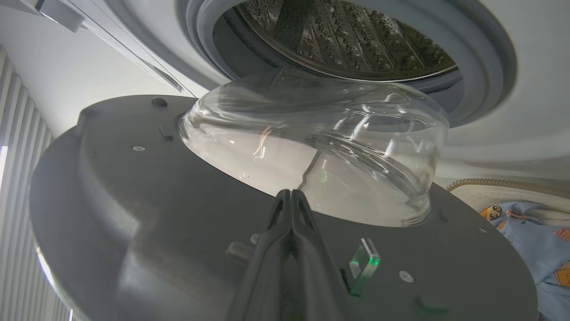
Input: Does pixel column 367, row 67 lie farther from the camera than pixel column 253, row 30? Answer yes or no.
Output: yes
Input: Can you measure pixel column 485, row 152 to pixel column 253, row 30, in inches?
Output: The estimated distance from pixel column 253, row 30 to pixel column 485, row 152 is 14.5 inches.
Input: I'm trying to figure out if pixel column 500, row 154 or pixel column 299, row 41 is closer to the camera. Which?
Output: Of pixel column 500, row 154 and pixel column 299, row 41, the camera is closer to pixel column 500, row 154.
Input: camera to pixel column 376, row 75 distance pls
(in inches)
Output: The camera sees pixel column 376, row 75 at a depth of 14.8 inches.
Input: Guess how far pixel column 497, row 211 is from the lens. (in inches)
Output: From the viewpoint of this photo, pixel column 497, row 211 is 15.6 inches away.
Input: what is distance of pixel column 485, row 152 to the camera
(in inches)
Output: The camera depth at pixel column 485, row 152 is 11.8 inches.
